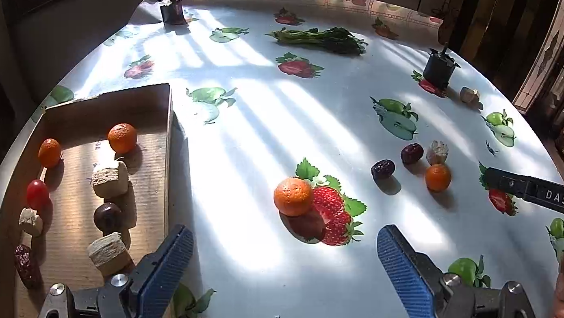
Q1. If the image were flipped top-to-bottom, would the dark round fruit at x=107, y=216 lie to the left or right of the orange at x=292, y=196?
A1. left

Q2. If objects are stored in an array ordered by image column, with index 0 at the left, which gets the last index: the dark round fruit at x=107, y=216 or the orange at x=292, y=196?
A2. the orange

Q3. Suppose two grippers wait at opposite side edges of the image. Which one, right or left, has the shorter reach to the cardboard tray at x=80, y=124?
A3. left

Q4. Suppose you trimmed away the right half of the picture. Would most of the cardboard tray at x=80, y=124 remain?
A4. yes

